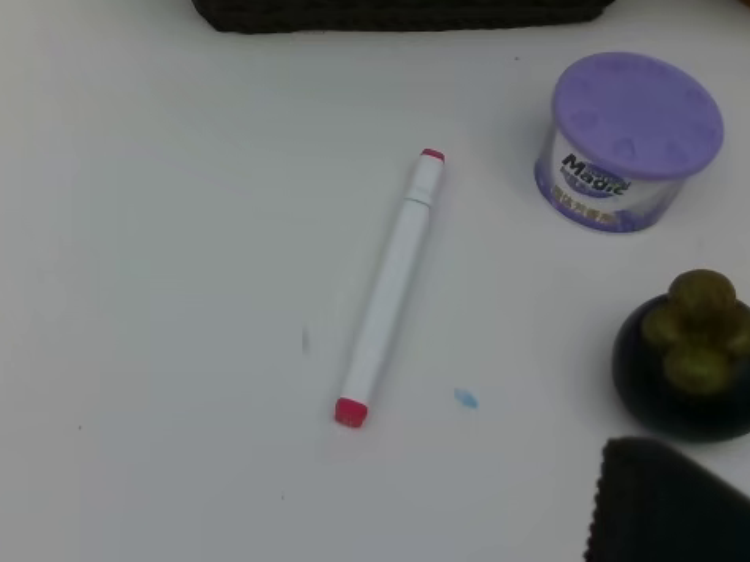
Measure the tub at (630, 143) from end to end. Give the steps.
Actual size ≈ 8.8 cm
Edges: (609, 232), (653, 57)
Size in the image = √((653 - 609)² + (232 - 57)²) = 180 px
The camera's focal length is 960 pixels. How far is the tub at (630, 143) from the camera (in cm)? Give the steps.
Depth = focal length × actual size / size in the image = 960 × 8.8 / 180 = 46.9 cm
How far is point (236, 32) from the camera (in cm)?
55.8
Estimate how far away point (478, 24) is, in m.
0.562
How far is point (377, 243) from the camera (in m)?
0.471
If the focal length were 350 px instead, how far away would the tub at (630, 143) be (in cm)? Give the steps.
Depth = focal length × actual size / size in the image = 350 × 8.8 / 180 = 17.1 cm
